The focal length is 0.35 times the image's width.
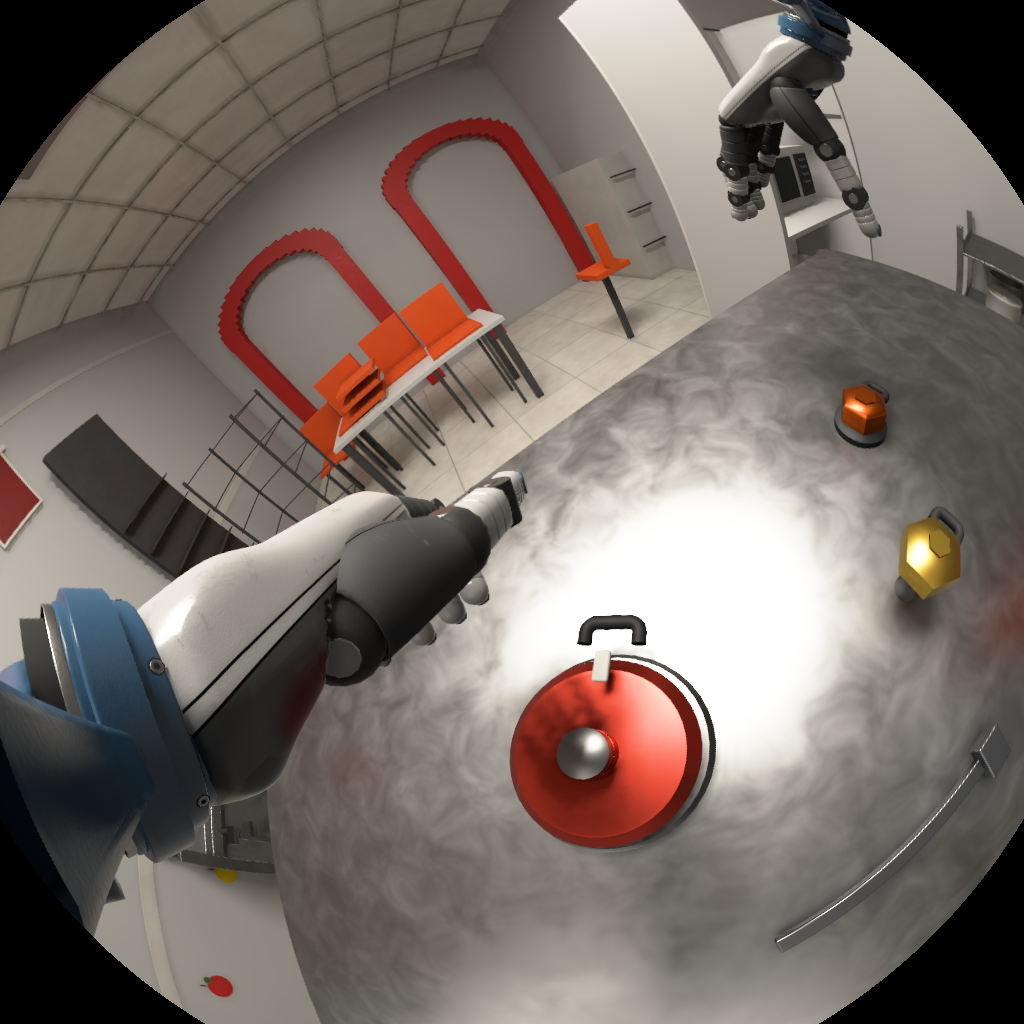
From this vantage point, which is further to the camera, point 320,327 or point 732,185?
point 320,327

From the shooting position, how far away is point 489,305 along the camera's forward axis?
11.194 feet

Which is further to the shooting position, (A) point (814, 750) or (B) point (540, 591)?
(B) point (540, 591)

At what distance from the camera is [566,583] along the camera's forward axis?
1.174 ft

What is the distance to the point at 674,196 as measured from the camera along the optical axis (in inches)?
35.65

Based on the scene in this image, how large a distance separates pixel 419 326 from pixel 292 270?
77.00 inches

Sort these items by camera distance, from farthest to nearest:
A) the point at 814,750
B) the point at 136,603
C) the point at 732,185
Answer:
the point at 136,603 > the point at 732,185 > the point at 814,750

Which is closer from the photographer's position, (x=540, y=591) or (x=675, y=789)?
(x=675, y=789)

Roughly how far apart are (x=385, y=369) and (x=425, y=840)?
2665 millimetres

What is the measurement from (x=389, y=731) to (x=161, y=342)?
4.107 meters

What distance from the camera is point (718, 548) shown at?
0.291m

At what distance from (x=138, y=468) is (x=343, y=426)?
4.801 ft

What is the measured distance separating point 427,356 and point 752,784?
240.9cm

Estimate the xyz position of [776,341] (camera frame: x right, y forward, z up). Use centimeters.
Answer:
(38.9, 38.7, 25.1)

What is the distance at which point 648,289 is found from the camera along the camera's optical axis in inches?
101.59

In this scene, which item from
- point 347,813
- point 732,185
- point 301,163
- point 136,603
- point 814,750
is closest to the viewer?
point 814,750

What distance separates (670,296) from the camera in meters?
2.327

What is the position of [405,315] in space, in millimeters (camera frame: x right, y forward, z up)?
(-683, 2003, 1260)

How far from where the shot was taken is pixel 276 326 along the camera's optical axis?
9.016ft

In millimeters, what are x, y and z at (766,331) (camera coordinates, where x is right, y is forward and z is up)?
(392, 408, 278)

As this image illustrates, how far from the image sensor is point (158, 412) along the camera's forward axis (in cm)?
178.2

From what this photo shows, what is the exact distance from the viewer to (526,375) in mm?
2178

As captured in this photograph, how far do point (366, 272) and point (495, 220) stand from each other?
1.414 meters
